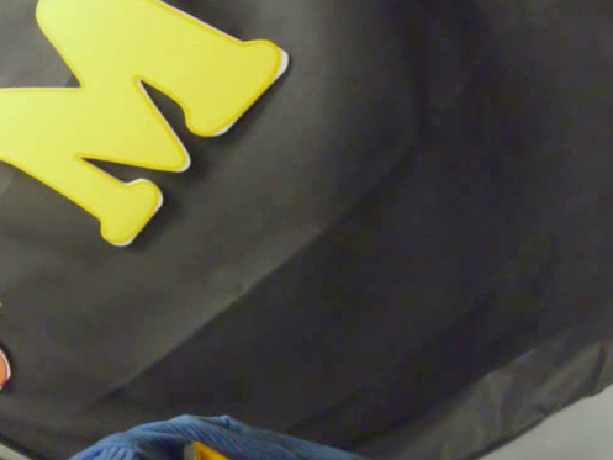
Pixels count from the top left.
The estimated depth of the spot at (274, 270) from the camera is 53 centimeters.
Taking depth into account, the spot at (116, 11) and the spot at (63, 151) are 21 centimeters apart.
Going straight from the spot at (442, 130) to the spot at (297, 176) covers 20 centimeters.
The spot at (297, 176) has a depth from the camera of 47 centimeters.
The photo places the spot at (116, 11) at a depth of 35 centimeters.
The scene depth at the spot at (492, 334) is 67 centimeters.
